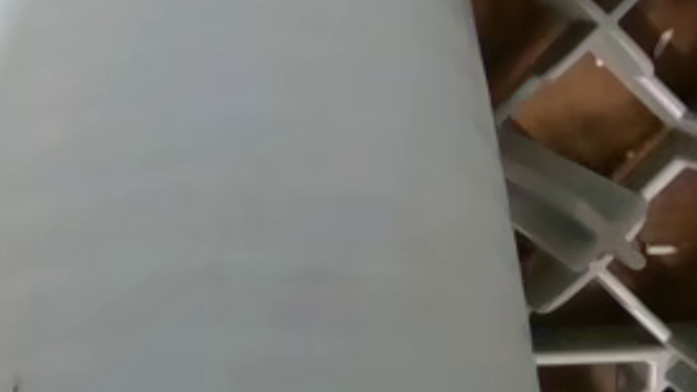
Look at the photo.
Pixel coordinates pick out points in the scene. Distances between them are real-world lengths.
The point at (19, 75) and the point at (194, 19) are 18mm apart.
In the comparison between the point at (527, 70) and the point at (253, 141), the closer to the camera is the point at (253, 141).
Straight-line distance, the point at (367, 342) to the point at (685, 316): 174mm.
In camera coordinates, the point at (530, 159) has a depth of 149mm.
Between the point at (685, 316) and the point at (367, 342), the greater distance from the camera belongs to the point at (685, 316).
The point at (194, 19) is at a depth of 76mm.
